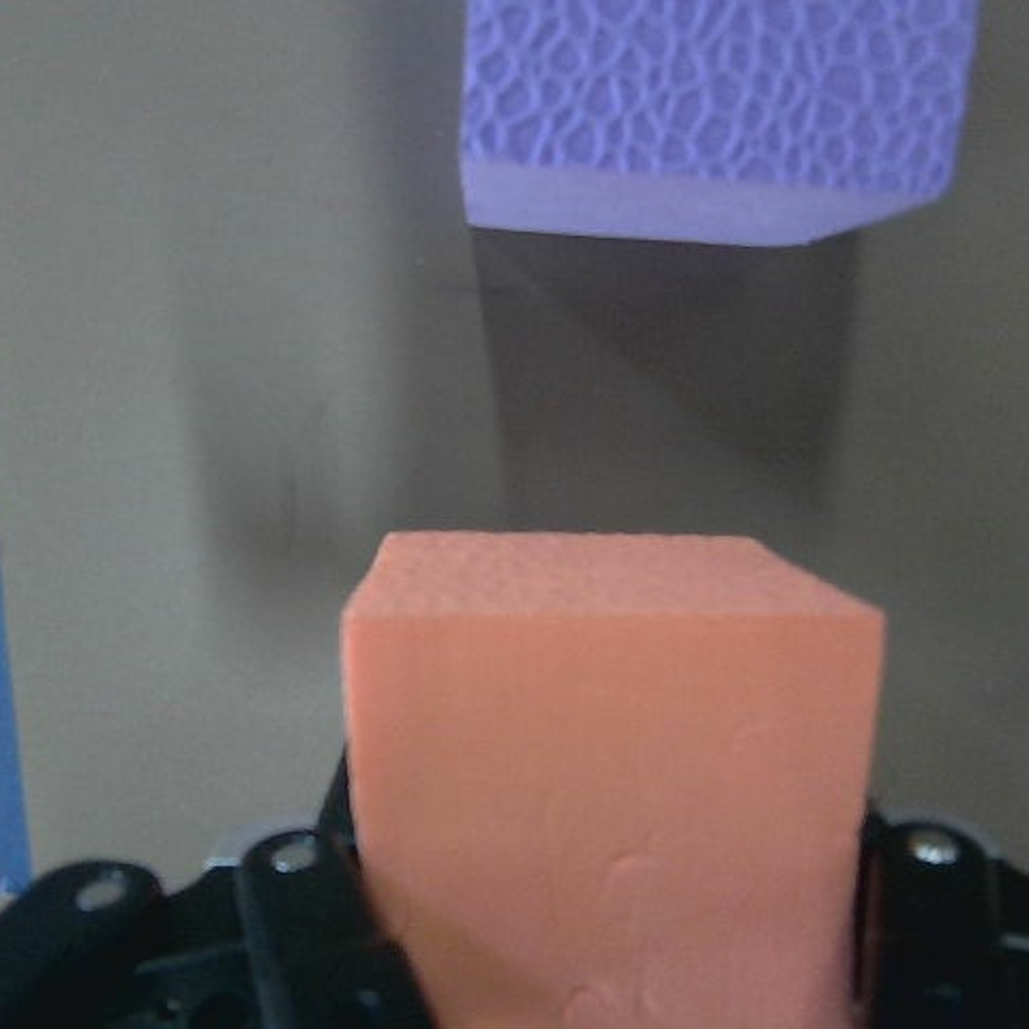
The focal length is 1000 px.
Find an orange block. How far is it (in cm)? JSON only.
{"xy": [612, 774], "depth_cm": 10.6}
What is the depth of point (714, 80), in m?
0.115
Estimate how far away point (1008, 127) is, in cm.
18.1
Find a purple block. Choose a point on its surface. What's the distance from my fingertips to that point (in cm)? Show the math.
Where the fingertips would meet: pixel (582, 753), depth: about 15.9 cm
Purple block: pixel (719, 110), depth: about 11.6 cm
Forward = object depth - fingertip depth = 11.6 - 15.9 = -4.3 cm
Right of the fingertips: about 1.3 cm
Down from the fingertips: about -8.5 cm
Total distance = sqrt(forward^2 + right^2 + down^2) = sqrt((-4.3)^2 + 1.3^2 + (-8.5)^2) = 9.6 cm
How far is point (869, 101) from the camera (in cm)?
11.7
